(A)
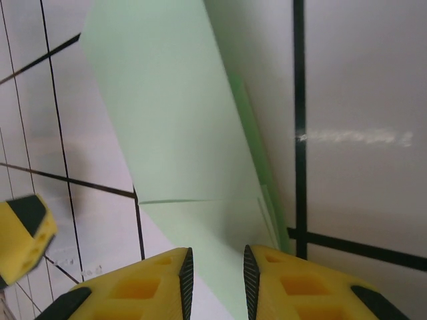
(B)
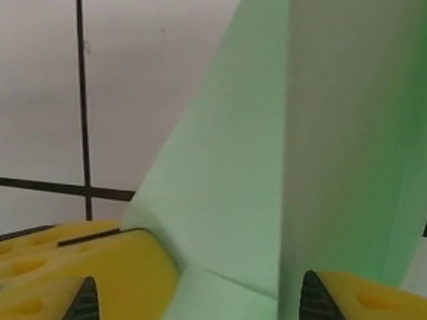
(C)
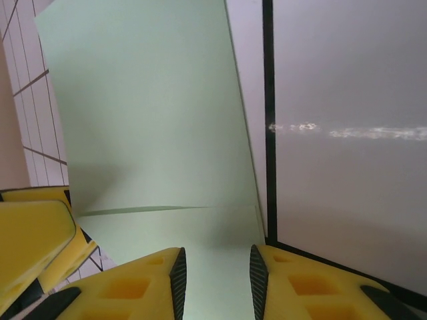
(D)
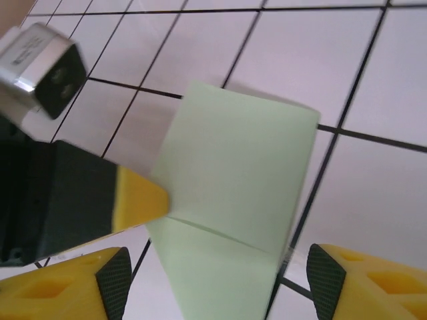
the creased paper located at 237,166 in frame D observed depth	19.5 centimeters.
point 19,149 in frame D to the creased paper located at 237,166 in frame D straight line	13.2 centimeters.
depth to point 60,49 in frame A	18.9 centimeters.
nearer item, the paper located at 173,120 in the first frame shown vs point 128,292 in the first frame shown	Point 128,292 in the first frame shown.
